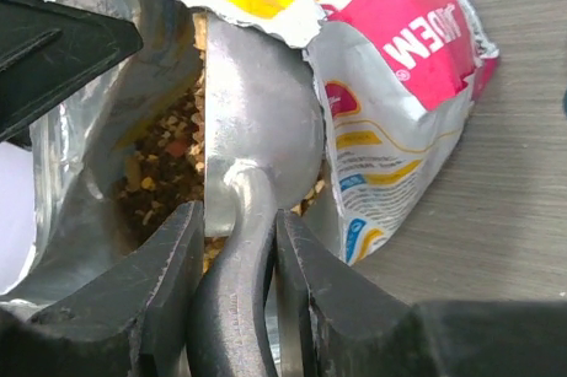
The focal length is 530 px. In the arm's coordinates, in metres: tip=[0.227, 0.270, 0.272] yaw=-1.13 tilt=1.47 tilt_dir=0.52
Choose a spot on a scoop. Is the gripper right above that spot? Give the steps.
Scoop: at (260, 111)
Spot straight below the gripper: (235, 221)
Offset right in the image: about 0.009 m
Offset up in the image: about 0.035 m
Image right, in the arm's axes = (cos(yaw), sin(yaw)) = (cos(-1.13), sin(-1.13)) = (0.427, -0.904)
Image up, in the arm's axes = (-sin(yaw), cos(yaw)) = (0.904, 0.427)
Move = offset right * image right + offset up * image up = 0.009 * (0.427, -0.904) + 0.035 * (0.904, 0.427) = (0.035, 0.007) m
Goal = tip + move = (0.227, 0.270) + (0.035, 0.007) = (0.262, 0.277) m
Length of the move = sqrt(0.035^2 + 0.007^2) = 0.036 m
Lined up (within 0.02 m)? 0.036 >= 0.02, so no
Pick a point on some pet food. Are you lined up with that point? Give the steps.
Pet food: at (159, 160)
Spot straight below the gripper: (235, 221)
Offset right in the image: about -0.174 m
Offset up in the image: about 0.146 m
Image right, in the arm's axes = (cos(yaw), sin(yaw)) = (cos(-1.13), sin(-1.13)) = (0.427, -0.904)
Image up, in the arm's axes = (-sin(yaw), cos(yaw)) = (0.904, 0.427)
Move = offset right * image right + offset up * image up = -0.174 * (0.427, -0.904) + 0.146 * (0.904, 0.427) = (0.058, 0.220) m
Goal = tip + move = (0.227, 0.270) + (0.058, 0.220) = (0.285, 0.490) m
Length of the move = sqrt(0.058^2 + 0.220^2) = 0.228 m
Lined up (within 0.02 m)? 0.228 >= 0.02, so no
